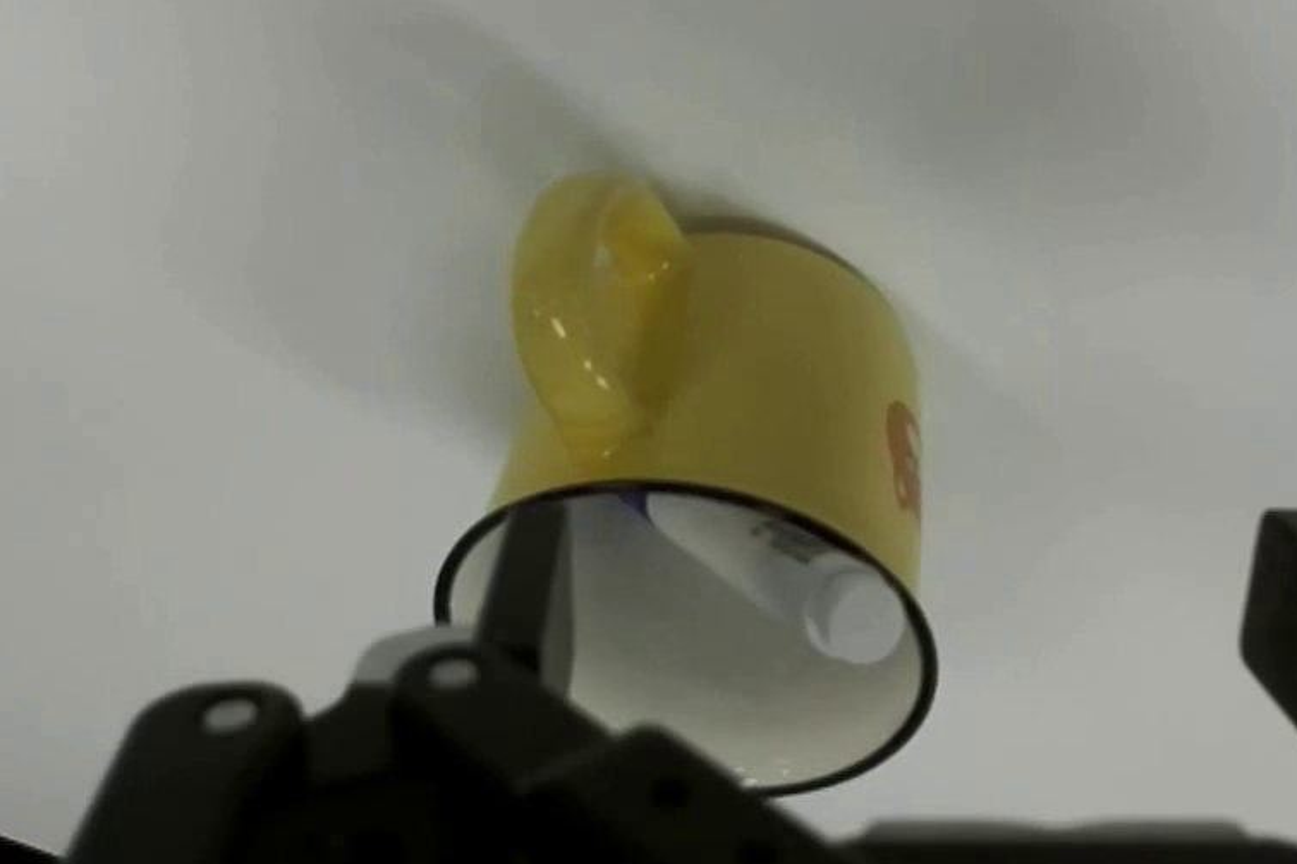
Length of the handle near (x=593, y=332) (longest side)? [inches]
2.0
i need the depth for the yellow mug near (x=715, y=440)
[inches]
8.5
